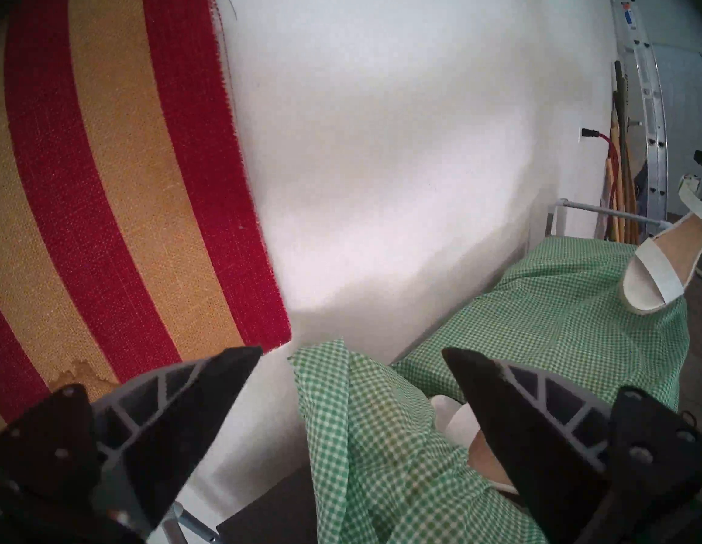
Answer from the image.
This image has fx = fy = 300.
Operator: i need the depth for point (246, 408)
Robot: 29 centimetres
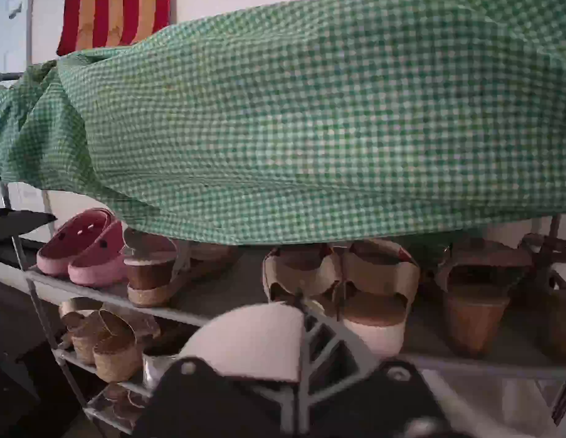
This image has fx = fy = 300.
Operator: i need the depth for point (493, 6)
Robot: 14 centimetres
